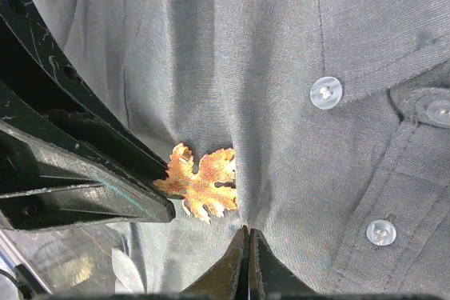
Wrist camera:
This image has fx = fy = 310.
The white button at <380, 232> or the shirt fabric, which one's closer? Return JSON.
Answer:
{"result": "white button"}
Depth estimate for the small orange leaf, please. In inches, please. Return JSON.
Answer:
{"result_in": 6.6}
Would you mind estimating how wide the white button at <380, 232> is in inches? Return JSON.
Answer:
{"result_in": 0.4}
